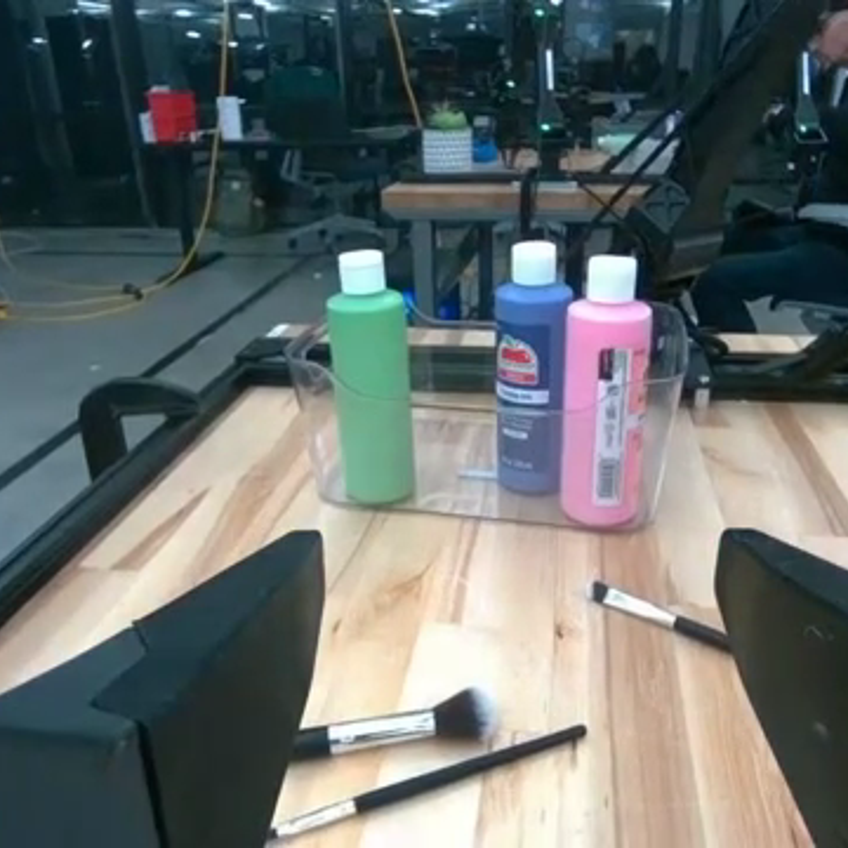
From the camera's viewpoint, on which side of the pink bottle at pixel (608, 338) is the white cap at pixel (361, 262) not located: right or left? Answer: right
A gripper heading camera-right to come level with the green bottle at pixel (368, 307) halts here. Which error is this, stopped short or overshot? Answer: overshot
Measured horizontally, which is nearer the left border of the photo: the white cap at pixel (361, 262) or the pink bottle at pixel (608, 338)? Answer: the white cap
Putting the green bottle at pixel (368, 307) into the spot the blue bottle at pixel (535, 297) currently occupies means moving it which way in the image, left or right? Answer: right
